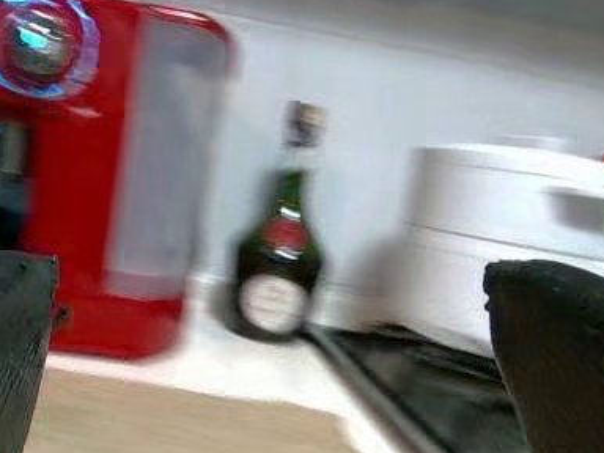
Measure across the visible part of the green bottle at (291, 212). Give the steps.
True size ~ 24.4 cm
Edges: (257, 339), (320, 108)
Size in pixels = sqrt((320 - 257)**2 + (339 - 108)**2) = 239 px
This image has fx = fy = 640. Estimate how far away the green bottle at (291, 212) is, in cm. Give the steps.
Distance = focal length * true size / size in pixels = 640 * 24.4 / 239 = 65.3 cm
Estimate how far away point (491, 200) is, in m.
0.517
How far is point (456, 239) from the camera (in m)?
0.534
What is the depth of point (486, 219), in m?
0.519
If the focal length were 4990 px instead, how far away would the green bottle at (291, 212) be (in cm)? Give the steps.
Distance = focal length * true size / size in pixels = 4990 * 24.4 / 239 = 509.4 cm
